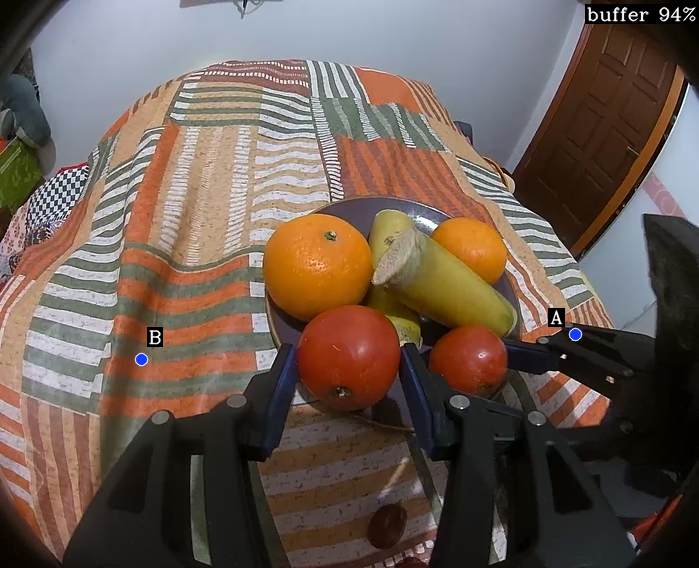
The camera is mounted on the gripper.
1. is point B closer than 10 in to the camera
Yes
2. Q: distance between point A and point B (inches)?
10.7 in
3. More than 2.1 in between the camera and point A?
Yes
